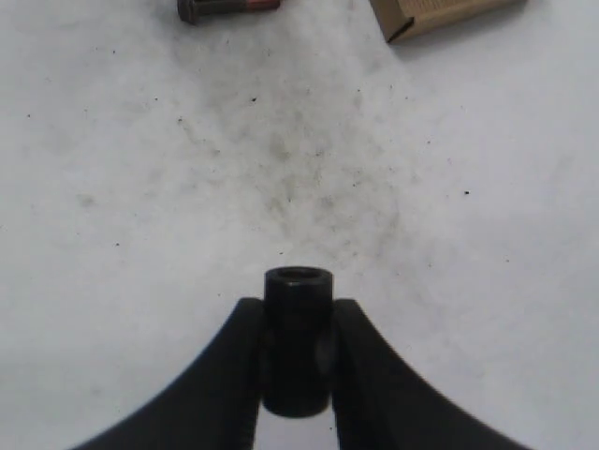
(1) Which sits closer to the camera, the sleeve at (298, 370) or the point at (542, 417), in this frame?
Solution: sleeve at (298, 370)
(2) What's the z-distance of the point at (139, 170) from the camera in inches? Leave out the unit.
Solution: 12.2
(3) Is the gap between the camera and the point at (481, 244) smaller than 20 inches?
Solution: Yep.
